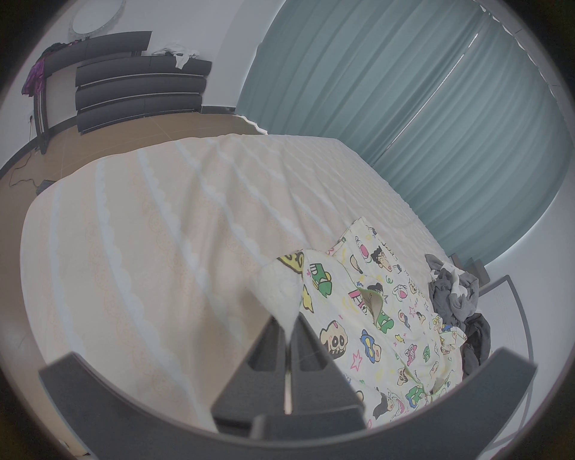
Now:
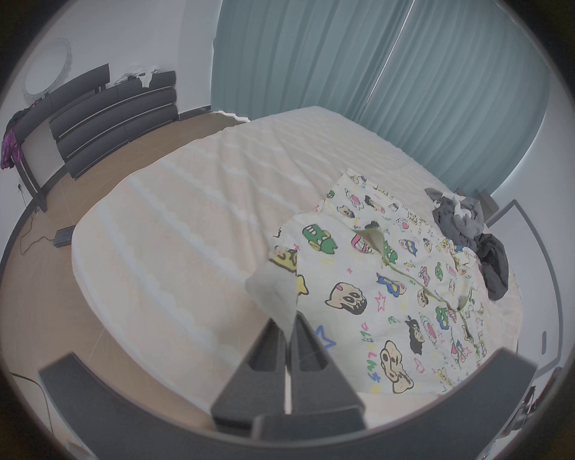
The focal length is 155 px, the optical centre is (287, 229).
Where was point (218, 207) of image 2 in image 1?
[167, 239]
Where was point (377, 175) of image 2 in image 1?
[382, 232]
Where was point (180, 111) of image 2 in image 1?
[203, 104]
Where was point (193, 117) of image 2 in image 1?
[215, 114]
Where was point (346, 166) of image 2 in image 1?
[353, 215]
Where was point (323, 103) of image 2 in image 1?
[343, 138]
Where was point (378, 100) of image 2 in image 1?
[398, 149]
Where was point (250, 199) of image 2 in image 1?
[214, 239]
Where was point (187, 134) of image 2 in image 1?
[203, 129]
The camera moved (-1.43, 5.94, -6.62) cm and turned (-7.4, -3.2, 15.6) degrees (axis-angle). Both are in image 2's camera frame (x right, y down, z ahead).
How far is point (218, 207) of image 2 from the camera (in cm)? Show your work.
In image 1: (167, 239)
Lens distortion: too large to triangulate
Depth by eye ≈ 22.1 cm
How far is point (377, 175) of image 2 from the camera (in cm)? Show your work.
In image 1: (382, 232)
Lens distortion: too large to triangulate
Depth by eye ≈ 44.8 cm
